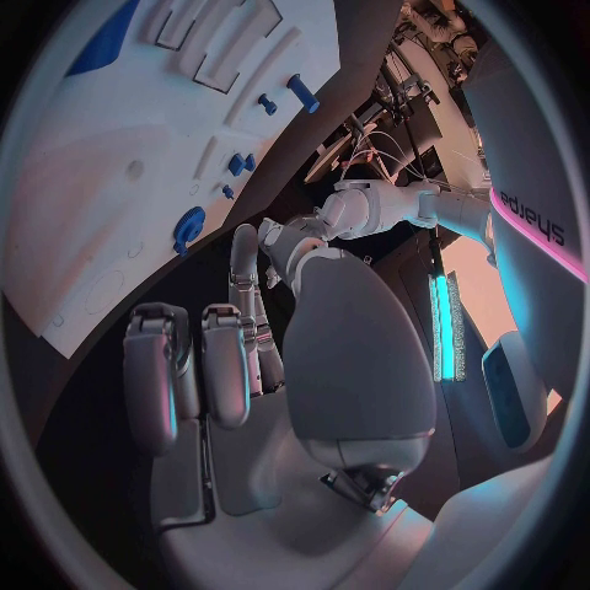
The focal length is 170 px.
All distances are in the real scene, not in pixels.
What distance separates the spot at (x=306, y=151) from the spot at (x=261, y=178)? About 23.4cm
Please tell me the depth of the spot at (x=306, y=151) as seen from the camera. About 50.0cm
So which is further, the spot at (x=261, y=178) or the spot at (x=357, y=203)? The spot at (x=261, y=178)
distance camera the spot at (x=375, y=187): About 33.1cm
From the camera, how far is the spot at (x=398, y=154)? About 101.0cm
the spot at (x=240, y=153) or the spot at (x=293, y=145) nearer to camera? The spot at (x=240, y=153)
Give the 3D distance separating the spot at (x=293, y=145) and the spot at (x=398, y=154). About 127.0cm
